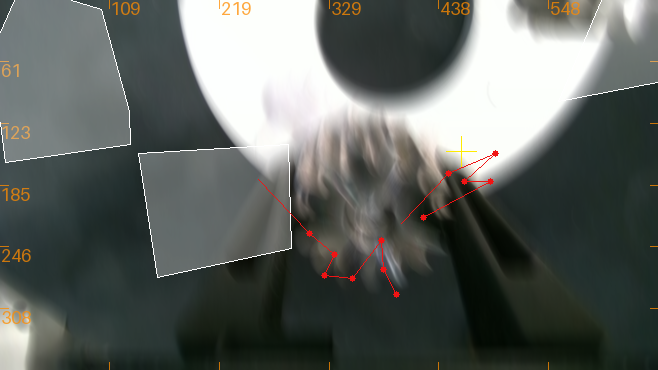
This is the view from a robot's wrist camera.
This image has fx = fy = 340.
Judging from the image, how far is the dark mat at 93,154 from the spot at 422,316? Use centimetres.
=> 17.0 cm
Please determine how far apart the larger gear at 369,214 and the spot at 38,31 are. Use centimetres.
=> 13.2 cm
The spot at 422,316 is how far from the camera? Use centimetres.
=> 17.3 cm
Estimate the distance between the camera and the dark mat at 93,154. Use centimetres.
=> 13.8 cm
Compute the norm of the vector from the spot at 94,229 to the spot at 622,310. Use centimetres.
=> 26.2 cm
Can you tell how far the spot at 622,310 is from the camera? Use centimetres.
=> 16.8 cm
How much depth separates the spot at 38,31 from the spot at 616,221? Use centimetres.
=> 2.7 cm
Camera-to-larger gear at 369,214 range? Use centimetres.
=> 10.7 cm
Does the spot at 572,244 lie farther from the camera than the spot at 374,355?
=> no
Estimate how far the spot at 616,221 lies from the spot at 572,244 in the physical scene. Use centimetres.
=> 2.0 cm
